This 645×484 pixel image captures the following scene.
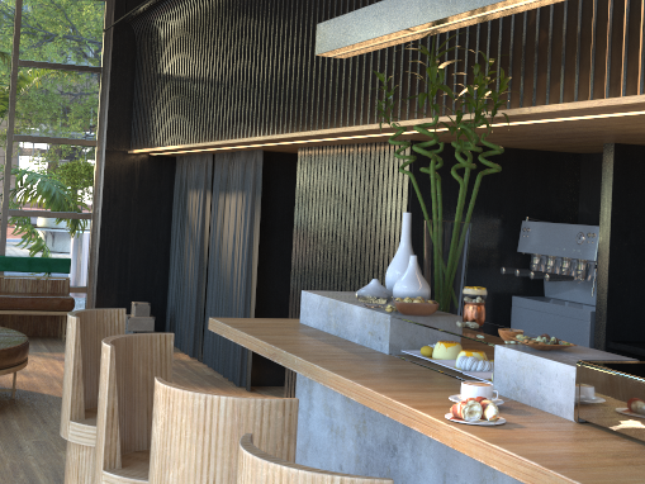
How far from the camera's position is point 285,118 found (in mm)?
7473

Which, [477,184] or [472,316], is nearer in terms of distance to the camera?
[472,316]

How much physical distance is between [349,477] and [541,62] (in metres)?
2.82

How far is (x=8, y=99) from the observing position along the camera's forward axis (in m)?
12.1

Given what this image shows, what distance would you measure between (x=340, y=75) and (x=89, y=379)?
8.79 ft

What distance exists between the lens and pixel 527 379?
343cm

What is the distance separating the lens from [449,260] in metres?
4.65

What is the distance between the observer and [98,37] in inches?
488

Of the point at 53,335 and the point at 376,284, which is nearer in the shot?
the point at 376,284

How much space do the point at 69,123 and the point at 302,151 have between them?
4.58m

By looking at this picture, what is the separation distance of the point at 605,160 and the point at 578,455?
3.64 meters

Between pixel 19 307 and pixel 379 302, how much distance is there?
780cm

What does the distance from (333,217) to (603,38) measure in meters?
3.98

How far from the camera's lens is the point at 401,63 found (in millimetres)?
5872

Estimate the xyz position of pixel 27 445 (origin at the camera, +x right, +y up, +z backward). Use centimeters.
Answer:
(-184, -126, -712)

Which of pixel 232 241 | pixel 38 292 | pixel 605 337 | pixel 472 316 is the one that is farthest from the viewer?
pixel 38 292

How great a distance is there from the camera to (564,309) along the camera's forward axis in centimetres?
646

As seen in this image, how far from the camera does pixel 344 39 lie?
4.94 meters

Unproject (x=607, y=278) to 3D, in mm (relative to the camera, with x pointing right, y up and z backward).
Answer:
(1533, -190, -6096)

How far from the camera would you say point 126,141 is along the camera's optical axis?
40.5 ft

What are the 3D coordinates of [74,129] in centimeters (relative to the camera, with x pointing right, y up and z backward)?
(-275, 124, -1236)

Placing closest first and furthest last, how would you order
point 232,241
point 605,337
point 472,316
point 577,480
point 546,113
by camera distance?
point 577,480 → point 472,316 → point 546,113 → point 605,337 → point 232,241

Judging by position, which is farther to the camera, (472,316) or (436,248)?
(436,248)
